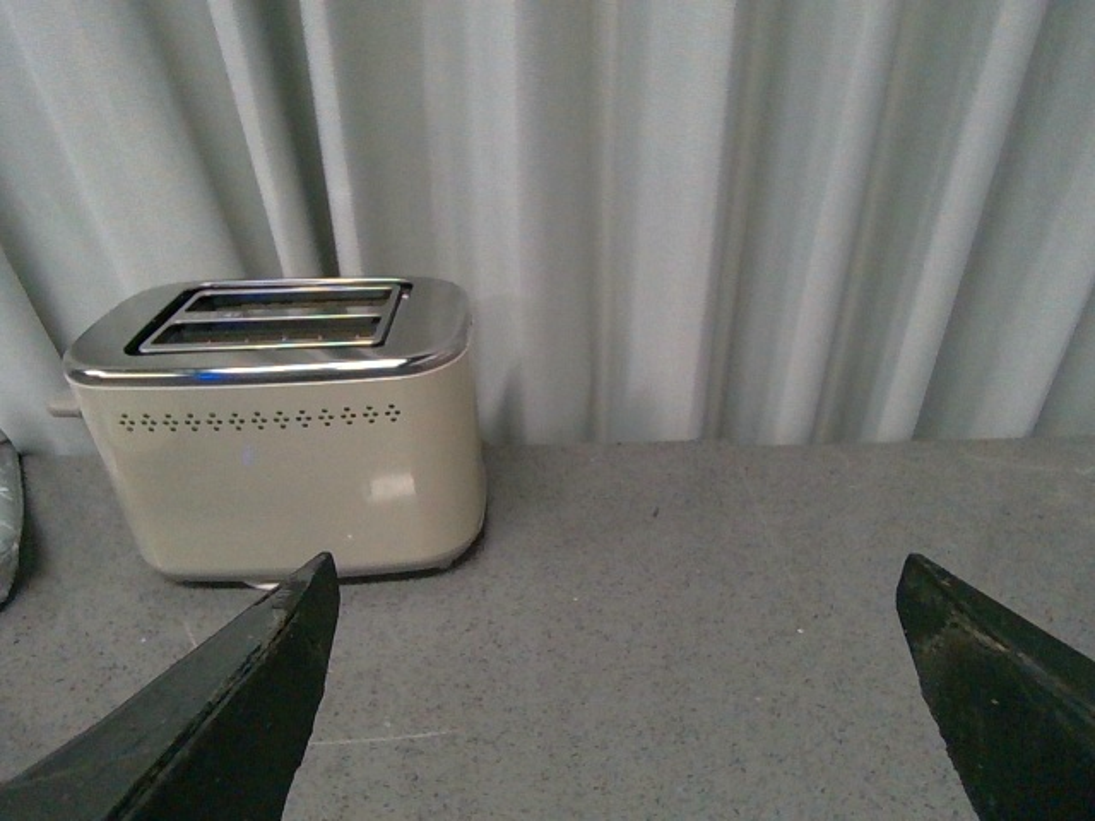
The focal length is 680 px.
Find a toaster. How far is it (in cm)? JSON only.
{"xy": [279, 419], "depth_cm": 41.1}
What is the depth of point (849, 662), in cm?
42.5
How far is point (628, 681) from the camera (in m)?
0.417
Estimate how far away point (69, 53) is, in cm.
46.8
